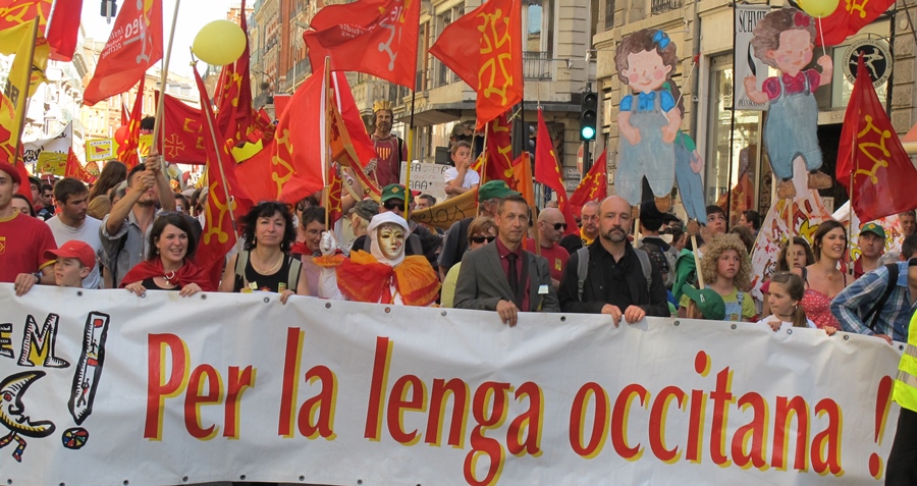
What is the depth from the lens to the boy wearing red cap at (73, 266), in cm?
634.8
